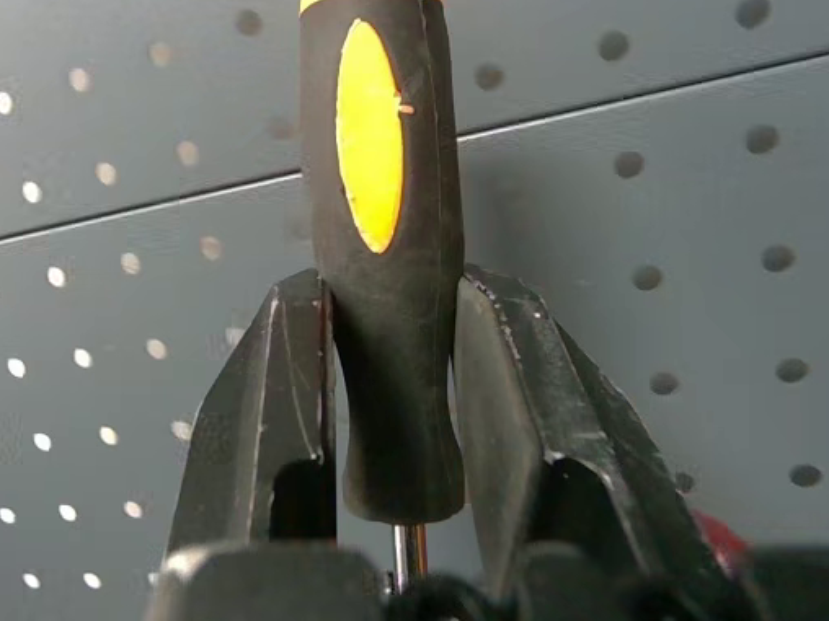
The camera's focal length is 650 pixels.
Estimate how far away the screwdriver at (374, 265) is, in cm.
9.2
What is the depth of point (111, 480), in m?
0.189
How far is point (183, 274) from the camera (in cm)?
17.0
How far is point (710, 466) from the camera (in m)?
0.152
